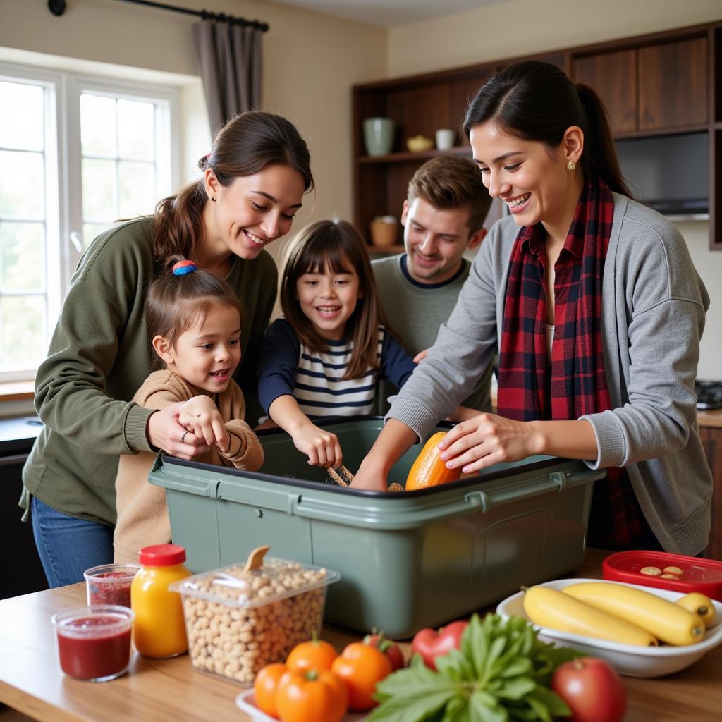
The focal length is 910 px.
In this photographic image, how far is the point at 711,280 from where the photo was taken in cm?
379

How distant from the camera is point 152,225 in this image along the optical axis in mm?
1686

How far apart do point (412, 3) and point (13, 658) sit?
3.77 meters

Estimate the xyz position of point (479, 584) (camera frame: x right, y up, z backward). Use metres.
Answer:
(0.16, -0.30, -1.20)

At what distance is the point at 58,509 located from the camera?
168cm

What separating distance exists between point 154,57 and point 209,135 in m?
0.40

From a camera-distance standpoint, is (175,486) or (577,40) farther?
(577,40)

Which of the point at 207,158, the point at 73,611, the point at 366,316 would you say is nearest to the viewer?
the point at 73,611

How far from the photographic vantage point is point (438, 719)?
86cm

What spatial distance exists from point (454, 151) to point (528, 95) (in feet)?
9.36

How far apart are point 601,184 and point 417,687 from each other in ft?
3.37

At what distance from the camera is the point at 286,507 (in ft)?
3.77

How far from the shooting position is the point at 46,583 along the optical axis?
3.02m

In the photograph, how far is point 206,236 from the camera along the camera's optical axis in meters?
1.75

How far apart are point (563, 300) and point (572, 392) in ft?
0.53

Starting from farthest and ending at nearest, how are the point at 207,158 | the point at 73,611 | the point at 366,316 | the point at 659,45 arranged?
the point at 659,45, the point at 366,316, the point at 207,158, the point at 73,611

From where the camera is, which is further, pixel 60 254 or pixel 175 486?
pixel 60 254

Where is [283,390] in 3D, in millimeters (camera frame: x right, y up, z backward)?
(-155, -60, -1823)

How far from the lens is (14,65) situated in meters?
3.58

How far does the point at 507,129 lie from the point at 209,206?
59cm

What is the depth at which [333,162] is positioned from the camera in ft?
14.9

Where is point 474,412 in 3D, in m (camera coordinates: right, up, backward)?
(0.24, -0.11, -1.89)

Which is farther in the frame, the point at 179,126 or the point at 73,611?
the point at 179,126
